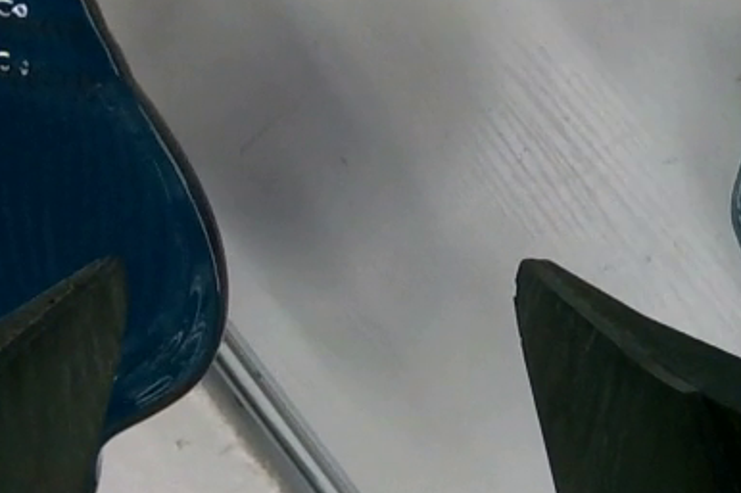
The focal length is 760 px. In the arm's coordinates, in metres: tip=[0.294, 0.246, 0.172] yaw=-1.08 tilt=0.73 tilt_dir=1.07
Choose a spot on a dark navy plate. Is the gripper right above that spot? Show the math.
Dark navy plate: pixel (29, 194)
Spot straight below the gripper: (518, 116)
Error right in the image ≈ -0.127 m
Error up in the image ≈ -0.010 m
Image right, in the arm's axes = (cos(yaw), sin(yaw)) = (cos(-1.08), sin(-1.08)) = (0.471, -0.882)
Image up, in the arm's axes = (-sin(yaw), cos(yaw)) = (0.882, 0.471)
Move = error right × image right + error up × image up = -0.127 × (0.471, -0.882) + (-0.010) × (0.882, 0.471) = (-0.069, 0.107) m
Goal = tip + move = (0.294, 0.246) + (-0.069, 0.107) = (0.225, 0.353) m
Distance to move = √((-0.069)² + 0.107²) = 0.127 m
Lined up (within 0.02 m)? 0.127 ≥ 0.02, so no
